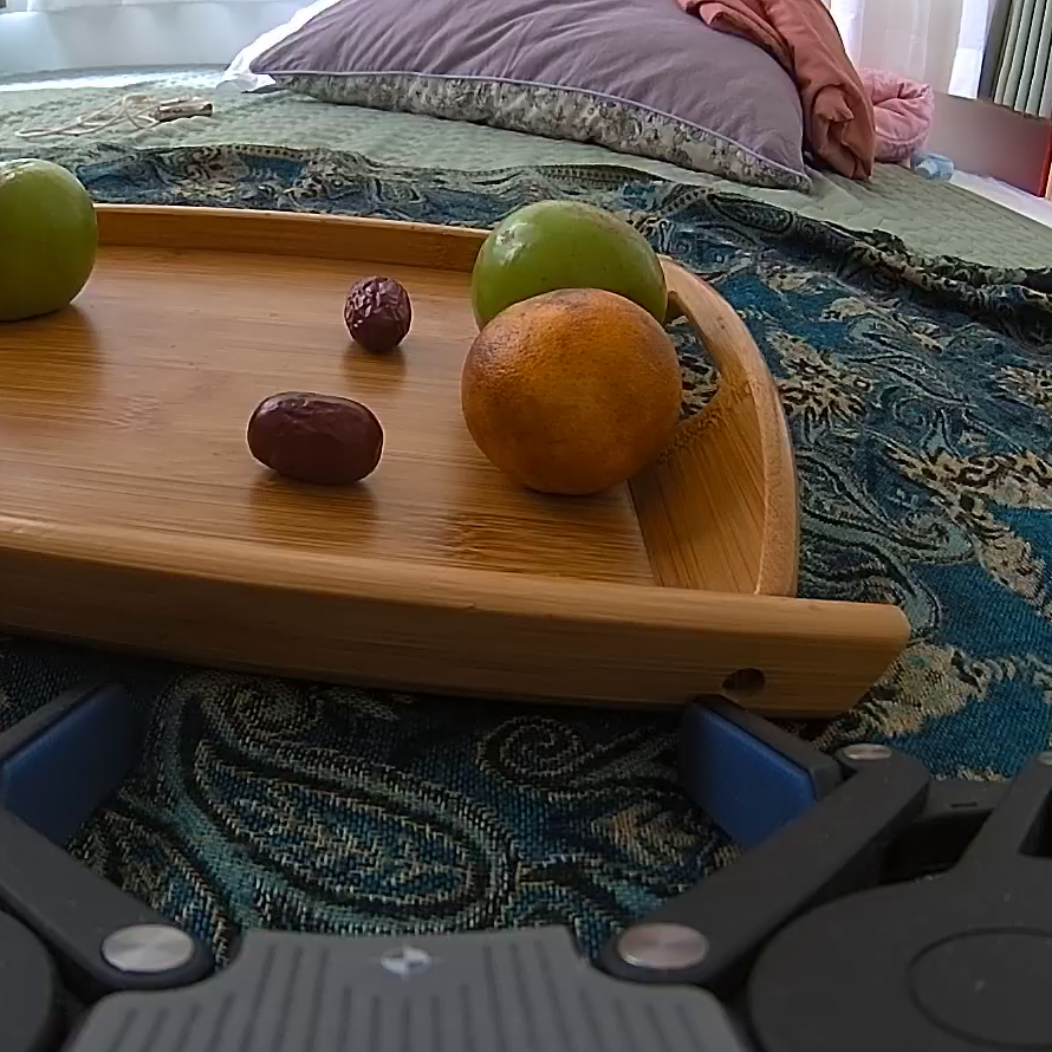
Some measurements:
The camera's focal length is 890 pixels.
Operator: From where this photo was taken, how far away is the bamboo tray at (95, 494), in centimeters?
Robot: I'd say 20 cm.
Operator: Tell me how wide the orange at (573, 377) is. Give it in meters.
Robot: Best guess: 0.05 m.
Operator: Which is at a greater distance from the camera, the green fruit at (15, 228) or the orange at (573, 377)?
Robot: It's the green fruit.
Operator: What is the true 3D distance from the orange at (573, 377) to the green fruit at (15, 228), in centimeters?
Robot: Somewhere around 19 cm.
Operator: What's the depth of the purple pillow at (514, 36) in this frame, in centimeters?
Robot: 90 cm or so.
